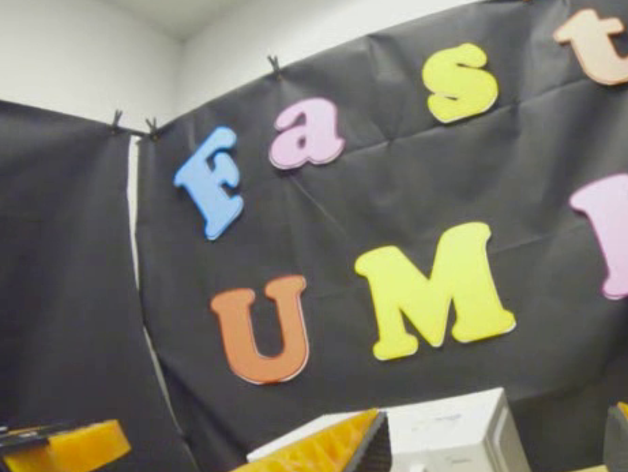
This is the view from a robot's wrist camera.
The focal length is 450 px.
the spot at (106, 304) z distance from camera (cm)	130.3
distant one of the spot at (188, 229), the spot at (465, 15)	spot at (188, 229)
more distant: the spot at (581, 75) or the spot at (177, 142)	spot at (177, 142)
